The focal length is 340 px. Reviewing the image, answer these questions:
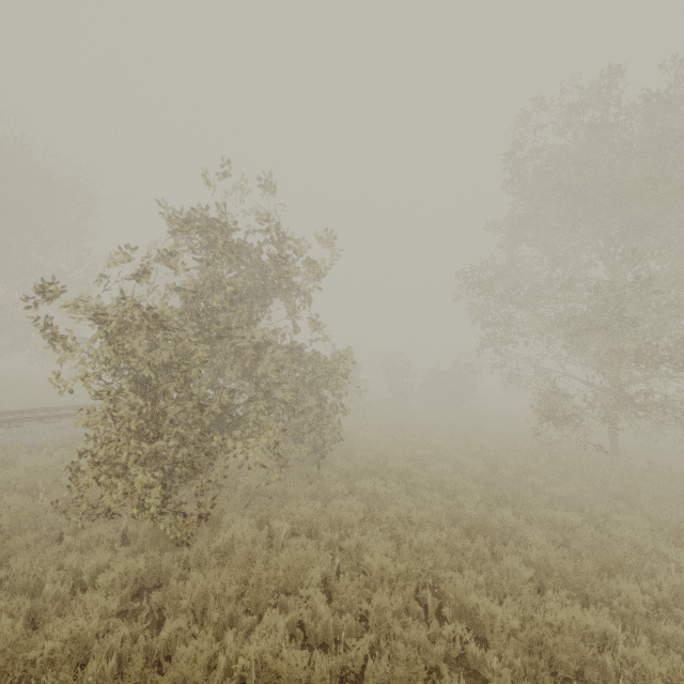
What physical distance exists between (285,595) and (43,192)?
29.3 m

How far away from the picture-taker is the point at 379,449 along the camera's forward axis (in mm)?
12023

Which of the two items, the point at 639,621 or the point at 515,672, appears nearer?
the point at 515,672

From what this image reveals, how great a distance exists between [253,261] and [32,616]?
7.30m

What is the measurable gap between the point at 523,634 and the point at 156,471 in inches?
210

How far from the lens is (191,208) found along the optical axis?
650 centimetres

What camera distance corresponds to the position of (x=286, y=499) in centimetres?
785

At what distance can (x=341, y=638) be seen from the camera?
4.39 metres

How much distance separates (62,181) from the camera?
24.3 metres

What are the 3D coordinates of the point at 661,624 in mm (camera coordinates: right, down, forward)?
(4190, 3713, 4492)

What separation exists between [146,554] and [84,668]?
145 centimetres

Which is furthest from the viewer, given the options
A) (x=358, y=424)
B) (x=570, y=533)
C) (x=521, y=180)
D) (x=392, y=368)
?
(x=392, y=368)

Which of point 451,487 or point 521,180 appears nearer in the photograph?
point 451,487

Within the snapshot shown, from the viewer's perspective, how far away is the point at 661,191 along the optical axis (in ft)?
38.1

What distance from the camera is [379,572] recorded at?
514cm

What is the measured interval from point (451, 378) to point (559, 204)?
16.3 metres

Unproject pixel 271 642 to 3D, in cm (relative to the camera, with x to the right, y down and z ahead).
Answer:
(-78, 333, 379)

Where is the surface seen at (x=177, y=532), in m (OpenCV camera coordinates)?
(-2.68, 3.11, 5.58)

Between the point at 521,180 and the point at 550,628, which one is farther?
the point at 521,180

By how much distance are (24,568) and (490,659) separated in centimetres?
613

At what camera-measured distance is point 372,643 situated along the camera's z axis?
4.18 meters

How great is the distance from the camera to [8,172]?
20.2 metres

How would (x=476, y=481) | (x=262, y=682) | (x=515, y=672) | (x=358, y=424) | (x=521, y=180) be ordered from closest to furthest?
(x=262, y=682), (x=515, y=672), (x=476, y=481), (x=521, y=180), (x=358, y=424)
